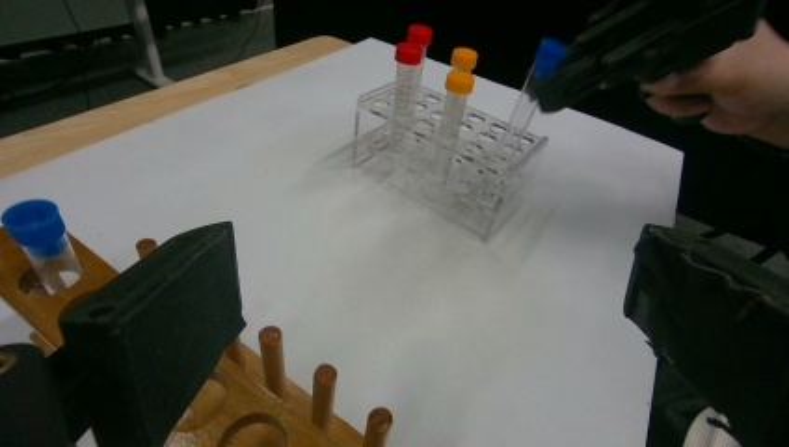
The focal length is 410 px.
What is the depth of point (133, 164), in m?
0.365
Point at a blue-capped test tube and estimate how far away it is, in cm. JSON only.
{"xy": [34, 224], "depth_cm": 14.8}
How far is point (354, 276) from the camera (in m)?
0.303
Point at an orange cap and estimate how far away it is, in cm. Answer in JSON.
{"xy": [458, 84], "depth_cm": 29.9}
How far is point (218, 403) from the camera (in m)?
0.144
